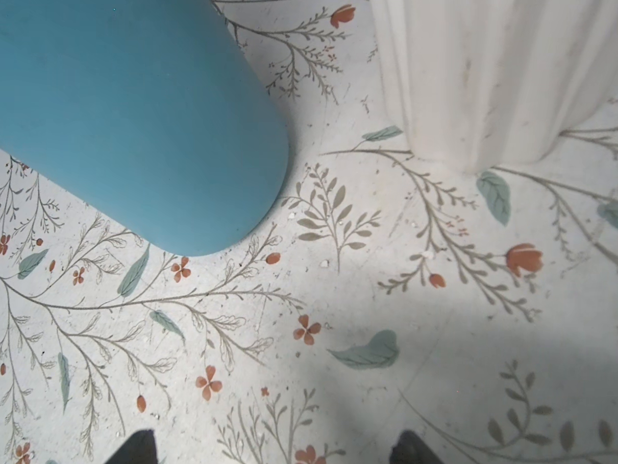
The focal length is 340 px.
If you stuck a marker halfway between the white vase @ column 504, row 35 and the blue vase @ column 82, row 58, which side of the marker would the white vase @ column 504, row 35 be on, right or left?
right
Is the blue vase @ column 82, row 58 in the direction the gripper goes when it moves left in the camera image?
yes
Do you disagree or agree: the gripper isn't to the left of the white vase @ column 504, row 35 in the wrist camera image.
disagree
